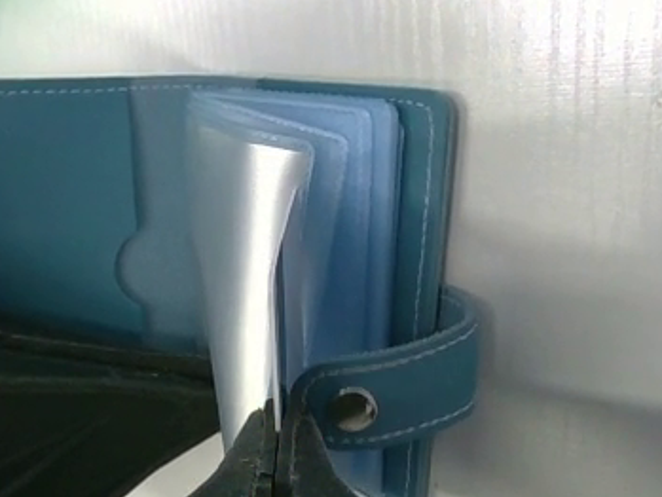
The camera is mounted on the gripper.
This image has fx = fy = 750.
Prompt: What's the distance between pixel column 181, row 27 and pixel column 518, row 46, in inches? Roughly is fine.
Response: My estimate is 4in.

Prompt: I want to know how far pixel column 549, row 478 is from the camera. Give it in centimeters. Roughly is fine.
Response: Looks like 16cm.

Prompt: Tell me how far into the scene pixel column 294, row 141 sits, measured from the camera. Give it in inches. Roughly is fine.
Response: It's 7in away.

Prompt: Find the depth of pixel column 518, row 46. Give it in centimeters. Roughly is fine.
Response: Roughly 15cm from the viewpoint.

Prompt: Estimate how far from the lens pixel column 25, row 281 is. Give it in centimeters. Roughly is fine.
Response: 20cm, roughly.

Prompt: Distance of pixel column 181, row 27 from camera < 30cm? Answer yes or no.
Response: yes

